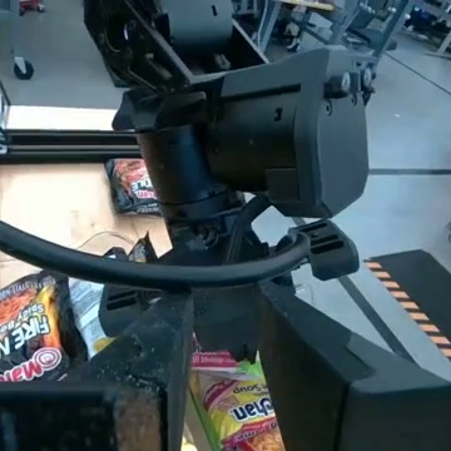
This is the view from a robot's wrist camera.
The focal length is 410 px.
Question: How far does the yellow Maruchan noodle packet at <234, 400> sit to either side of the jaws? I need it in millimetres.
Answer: About 35 mm to the right.

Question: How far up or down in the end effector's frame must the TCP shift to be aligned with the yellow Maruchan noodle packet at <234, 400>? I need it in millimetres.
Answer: It's 212 mm down.

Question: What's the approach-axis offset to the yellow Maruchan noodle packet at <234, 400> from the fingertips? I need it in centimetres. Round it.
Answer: It's 18 cm.

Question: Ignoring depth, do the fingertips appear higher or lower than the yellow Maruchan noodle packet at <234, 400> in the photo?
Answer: In the photo, the fingertips appear higher than the yellow Maruchan noodle packet at <234, 400>.

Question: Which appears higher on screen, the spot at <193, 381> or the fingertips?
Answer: In the picture, the fingertips appear higher than the spot at <193, 381>.

